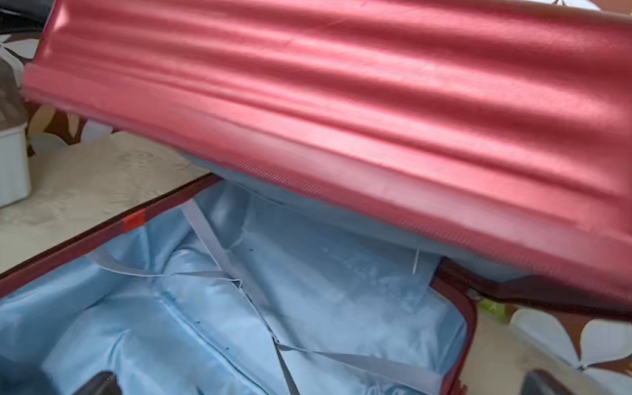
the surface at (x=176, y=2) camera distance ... 21.5 centimeters
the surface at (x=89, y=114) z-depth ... 22.5 centimeters
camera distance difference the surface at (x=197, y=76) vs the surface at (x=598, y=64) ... 5.6 centimeters
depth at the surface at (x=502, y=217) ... 15.4 centimeters
